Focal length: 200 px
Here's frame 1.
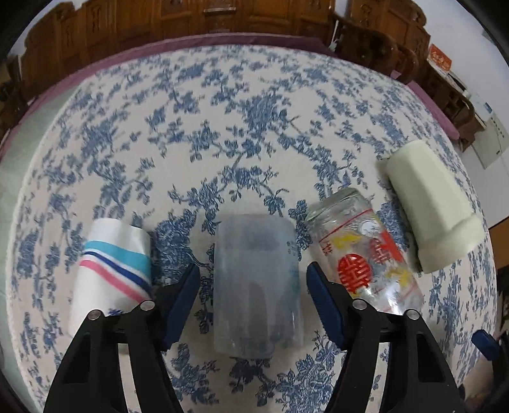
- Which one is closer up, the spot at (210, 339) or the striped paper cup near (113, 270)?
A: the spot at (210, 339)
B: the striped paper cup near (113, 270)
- B
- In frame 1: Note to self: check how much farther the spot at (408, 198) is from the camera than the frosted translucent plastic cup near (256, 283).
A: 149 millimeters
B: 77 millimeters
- B
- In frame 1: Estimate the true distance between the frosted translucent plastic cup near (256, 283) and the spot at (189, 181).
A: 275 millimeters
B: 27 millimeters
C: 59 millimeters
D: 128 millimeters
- D
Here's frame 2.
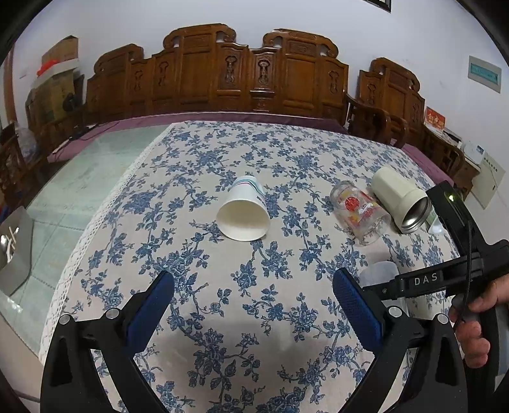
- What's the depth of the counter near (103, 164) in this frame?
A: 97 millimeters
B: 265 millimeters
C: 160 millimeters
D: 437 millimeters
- D
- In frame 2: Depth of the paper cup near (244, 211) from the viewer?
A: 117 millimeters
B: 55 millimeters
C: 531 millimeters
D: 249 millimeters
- D
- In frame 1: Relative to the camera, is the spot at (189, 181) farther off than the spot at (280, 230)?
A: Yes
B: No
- A
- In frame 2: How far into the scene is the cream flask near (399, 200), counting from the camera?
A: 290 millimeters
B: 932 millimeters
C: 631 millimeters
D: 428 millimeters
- A
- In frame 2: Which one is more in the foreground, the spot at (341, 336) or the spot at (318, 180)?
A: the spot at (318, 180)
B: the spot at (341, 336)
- B
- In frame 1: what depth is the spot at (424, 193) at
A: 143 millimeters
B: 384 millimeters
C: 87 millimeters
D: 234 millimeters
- A
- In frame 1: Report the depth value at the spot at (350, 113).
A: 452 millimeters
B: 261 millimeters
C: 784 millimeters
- B
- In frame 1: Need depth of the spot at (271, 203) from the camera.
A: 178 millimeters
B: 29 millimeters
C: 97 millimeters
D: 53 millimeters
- A
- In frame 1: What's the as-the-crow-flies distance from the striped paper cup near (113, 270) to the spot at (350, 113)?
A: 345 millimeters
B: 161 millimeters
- A
